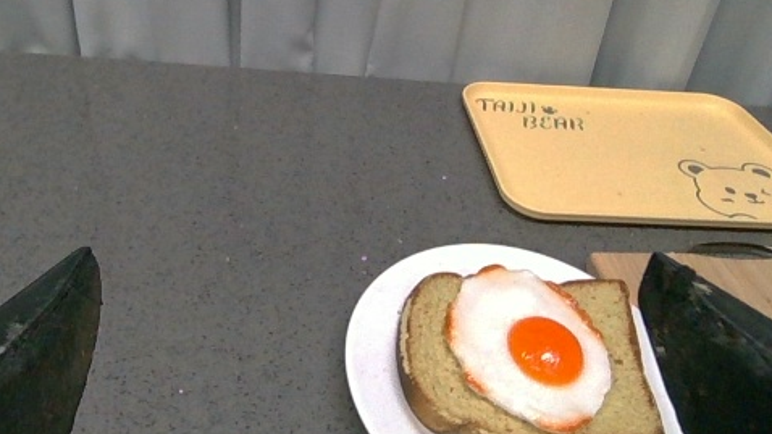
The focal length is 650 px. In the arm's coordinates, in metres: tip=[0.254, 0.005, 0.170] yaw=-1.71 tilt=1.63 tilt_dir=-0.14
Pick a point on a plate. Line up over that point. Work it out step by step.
Plate: pixel (398, 418)
Going straight down, the gripper lands: below the image
Offset right in the image ≈ 0.048 m
Offset up in the image ≈ 0.164 m
Image right, in the arm's axes = (cos(yaw), sin(yaw)) = (cos(-1.71), sin(-1.71)) = (-0.139, -0.990)
Image up, in the arm's axes = (-sin(yaw), cos(yaw)) = (0.990, -0.139)
Move = offset right × image right + offset up × image up = 0.048 × (-0.139, -0.990) + 0.164 × (0.990, -0.139) = (0.156, -0.070) m
Target = tip + move = (0.254, 0.005) + (0.156, -0.070) = (0.410, -0.065) m
Length of the move = √(0.156² + (-0.070)²) = 0.171 m
Lined up to begin with (within 0.02 m)? 0.171 ≥ 0.02, so no
